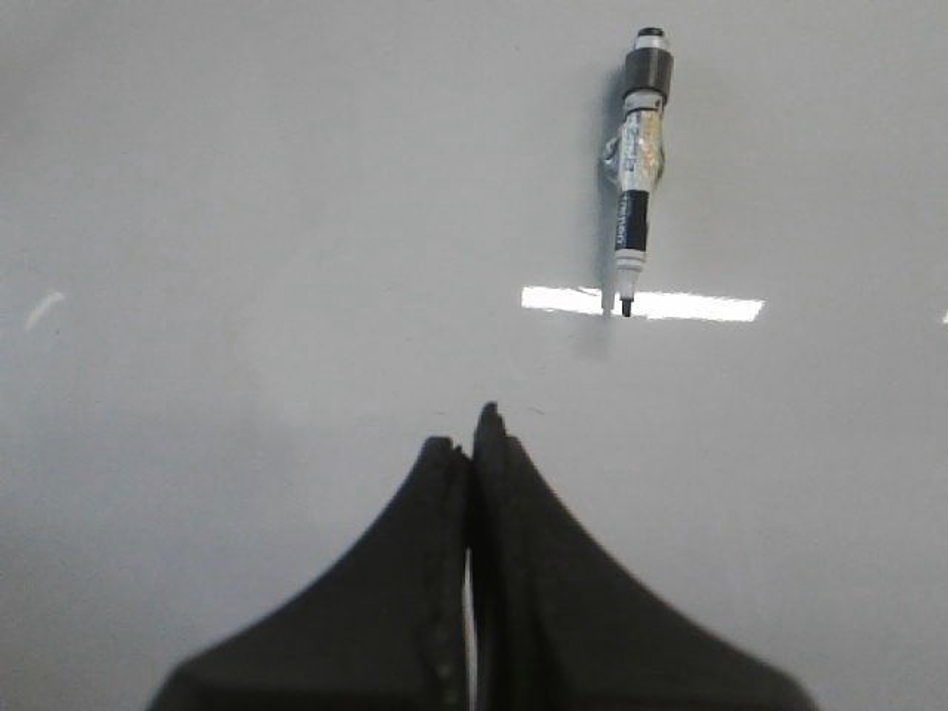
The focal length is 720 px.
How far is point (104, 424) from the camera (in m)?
0.36
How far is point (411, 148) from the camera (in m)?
0.36
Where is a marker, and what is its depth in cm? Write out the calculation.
Pixel: (633, 156)
Edge pixels: (608, 169), (661, 174)
Size in pixels = sqrt((661 - 608)**2 + (174 - 169)**2) = 53 px
Real size ~ 2.6 cm
Depth = focal length * real size / size in pixels = 720 * 2.6 / 53 = 35.3 cm
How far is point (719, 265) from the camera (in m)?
0.36
